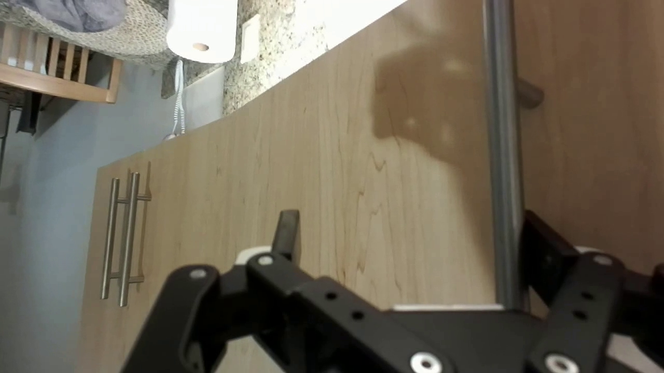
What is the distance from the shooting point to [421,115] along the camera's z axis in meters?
0.282

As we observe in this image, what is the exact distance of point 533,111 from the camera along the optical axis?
0.755 ft

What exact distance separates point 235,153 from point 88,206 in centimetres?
194.4

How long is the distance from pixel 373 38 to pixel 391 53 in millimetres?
28

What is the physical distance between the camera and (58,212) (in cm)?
244.3

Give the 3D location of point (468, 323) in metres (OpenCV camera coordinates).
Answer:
(0.032, 0.033, 0.092)

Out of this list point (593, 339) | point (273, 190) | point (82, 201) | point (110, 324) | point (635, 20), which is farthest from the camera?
point (82, 201)

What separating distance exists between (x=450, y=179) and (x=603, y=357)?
0.636 feet

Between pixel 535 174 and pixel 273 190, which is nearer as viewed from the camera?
pixel 535 174

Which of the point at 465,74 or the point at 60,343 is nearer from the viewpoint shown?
the point at 465,74

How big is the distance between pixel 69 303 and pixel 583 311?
2551mm

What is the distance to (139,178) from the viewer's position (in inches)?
25.91

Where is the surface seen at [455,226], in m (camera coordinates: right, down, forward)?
(0.081, 0.026, 0.255)

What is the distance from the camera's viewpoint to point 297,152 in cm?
37.8

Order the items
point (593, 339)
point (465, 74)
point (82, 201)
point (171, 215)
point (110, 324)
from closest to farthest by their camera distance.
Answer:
point (593, 339) < point (465, 74) < point (171, 215) < point (110, 324) < point (82, 201)

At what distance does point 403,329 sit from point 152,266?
58.9cm

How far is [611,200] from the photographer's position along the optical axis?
0.199m

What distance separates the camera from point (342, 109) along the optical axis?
341 mm

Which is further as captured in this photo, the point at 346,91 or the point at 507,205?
the point at 346,91

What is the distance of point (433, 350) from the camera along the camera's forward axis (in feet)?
0.239

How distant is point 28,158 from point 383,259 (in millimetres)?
4242

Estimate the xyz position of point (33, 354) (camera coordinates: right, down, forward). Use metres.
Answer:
(-1.993, 1.110, 2.526)

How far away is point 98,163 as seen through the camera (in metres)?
1.933
